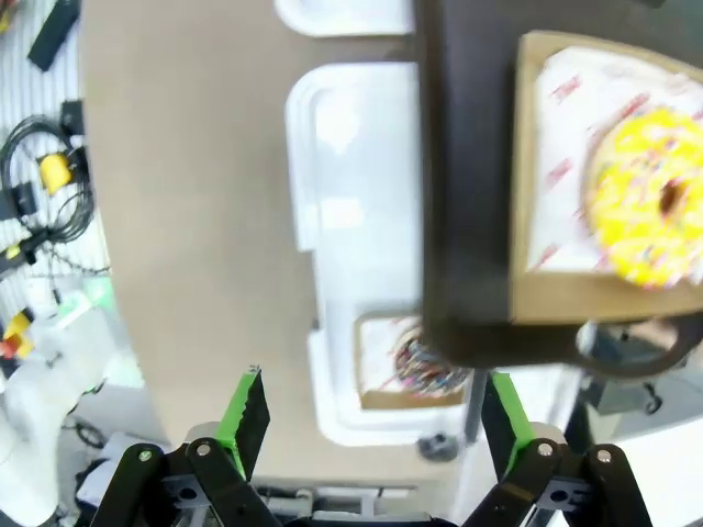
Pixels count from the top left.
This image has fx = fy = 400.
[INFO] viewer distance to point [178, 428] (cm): 54.4
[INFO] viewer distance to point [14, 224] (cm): 55.8
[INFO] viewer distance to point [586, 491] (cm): 7.9
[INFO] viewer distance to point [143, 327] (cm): 47.2
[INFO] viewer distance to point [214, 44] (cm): 33.9
